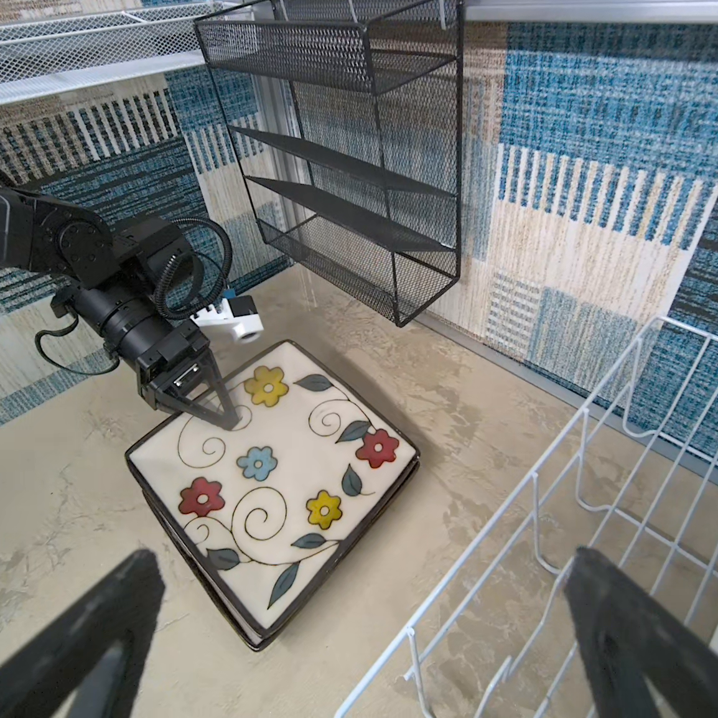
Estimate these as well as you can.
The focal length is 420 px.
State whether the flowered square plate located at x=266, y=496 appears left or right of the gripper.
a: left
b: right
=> a
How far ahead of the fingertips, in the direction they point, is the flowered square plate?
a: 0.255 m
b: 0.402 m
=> a
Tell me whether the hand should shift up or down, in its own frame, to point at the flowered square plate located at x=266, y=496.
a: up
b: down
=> b
